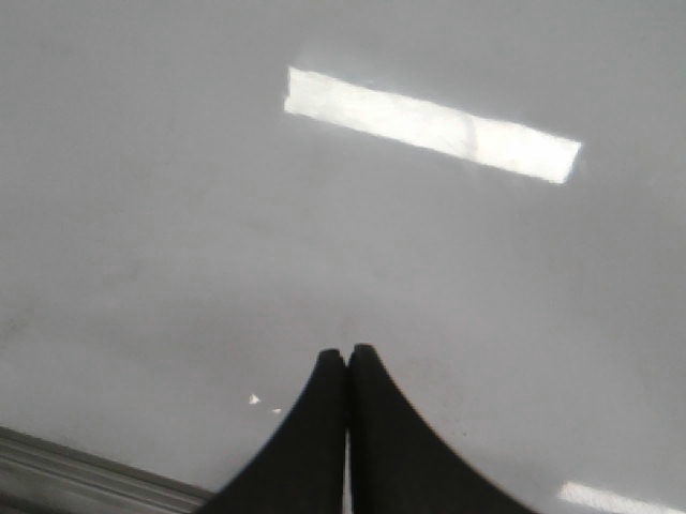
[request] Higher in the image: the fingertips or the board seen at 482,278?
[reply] the board seen at 482,278
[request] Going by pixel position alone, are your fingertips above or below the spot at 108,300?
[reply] below
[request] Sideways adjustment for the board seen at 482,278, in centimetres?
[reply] right 5.1 centimetres
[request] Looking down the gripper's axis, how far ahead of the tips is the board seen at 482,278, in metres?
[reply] 0.080 metres
